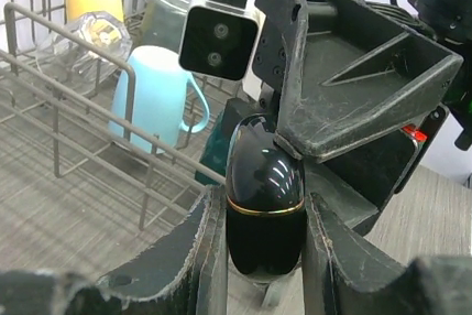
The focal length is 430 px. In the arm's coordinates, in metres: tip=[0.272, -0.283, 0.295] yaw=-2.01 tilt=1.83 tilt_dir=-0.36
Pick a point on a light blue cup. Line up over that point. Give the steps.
Light blue cup: pixel (161, 78)
Going straight down, the gripper lands at: (266, 199)
Error right in the picture: about -0.085 m
Error up in the picture: about 0.310 m
Picture right, in the arm's axes = (cos(yaw), sin(yaw)) = (cos(-2.01), sin(-2.01)) = (-0.425, -0.905)
Picture up, in the arm's axes = (-sin(yaw), cos(yaw)) = (0.905, -0.425)
Move = error right * picture right + error up * picture up = -0.085 * (-0.425, -0.905) + 0.310 * (0.905, -0.425) = (0.317, -0.055) m
Goal = tip + move = (0.272, -0.283) + (0.317, -0.055) = (0.589, -0.338) m
Distance to move = sqrt(0.317^2 + (-0.055)^2) = 0.322 m
Lined up already (within 0.02 m)? 0.322 >= 0.02, so no
